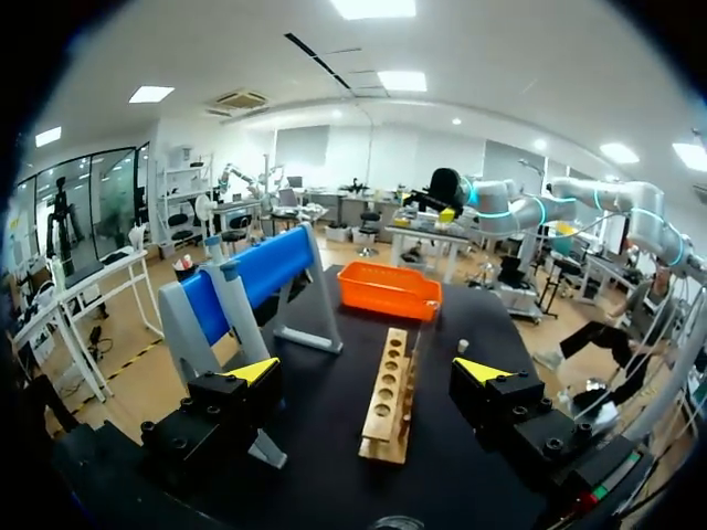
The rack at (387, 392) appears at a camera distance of 31 centimetres.
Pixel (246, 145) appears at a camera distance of 467 centimetres.
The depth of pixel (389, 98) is 299 centimetres.
